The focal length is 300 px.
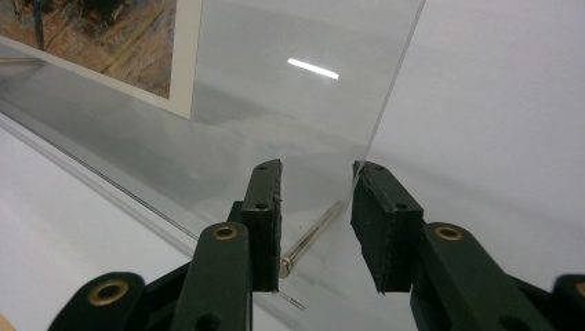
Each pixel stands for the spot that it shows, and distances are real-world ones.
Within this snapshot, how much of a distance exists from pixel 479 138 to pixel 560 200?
54mm

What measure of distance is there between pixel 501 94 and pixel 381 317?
184 mm

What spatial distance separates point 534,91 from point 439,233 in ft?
0.714

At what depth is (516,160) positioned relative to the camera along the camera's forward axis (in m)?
0.183

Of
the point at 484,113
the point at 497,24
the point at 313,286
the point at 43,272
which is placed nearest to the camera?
the point at 313,286

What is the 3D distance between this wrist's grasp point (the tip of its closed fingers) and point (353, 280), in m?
0.063

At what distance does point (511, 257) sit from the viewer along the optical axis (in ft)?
0.487

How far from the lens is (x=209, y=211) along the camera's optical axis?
0.571 ft

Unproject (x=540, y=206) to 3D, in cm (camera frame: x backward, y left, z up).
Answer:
(-16.4, -13.7, -2.3)

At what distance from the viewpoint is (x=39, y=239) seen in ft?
0.552

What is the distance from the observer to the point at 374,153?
192 mm

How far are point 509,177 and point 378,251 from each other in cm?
14.4

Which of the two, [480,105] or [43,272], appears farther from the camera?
[480,105]

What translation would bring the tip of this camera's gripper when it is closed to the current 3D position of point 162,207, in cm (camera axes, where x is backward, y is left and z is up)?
(-6.6, 8.6, -1.9)

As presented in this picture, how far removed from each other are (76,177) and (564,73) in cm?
35.9

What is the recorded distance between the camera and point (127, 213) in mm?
176

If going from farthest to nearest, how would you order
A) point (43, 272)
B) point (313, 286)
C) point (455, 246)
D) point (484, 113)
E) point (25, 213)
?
point (484, 113) → point (25, 213) → point (43, 272) → point (313, 286) → point (455, 246)

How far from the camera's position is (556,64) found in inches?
9.20

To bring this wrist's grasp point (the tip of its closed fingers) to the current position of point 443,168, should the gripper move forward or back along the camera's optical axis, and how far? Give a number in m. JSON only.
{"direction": "forward", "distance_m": 0.069}

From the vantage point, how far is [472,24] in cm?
27.4

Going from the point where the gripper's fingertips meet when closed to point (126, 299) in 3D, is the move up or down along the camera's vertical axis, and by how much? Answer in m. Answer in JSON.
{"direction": "down", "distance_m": 0.017}

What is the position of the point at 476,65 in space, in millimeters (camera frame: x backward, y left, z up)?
(-239, -148, 80)

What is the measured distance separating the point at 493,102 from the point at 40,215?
30.5 cm

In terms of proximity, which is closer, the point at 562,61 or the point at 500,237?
the point at 500,237

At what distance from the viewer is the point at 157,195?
0.603ft

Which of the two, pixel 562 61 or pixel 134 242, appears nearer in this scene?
pixel 134 242

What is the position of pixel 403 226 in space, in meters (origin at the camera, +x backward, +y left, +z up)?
(-0.073, -0.027, -0.015)
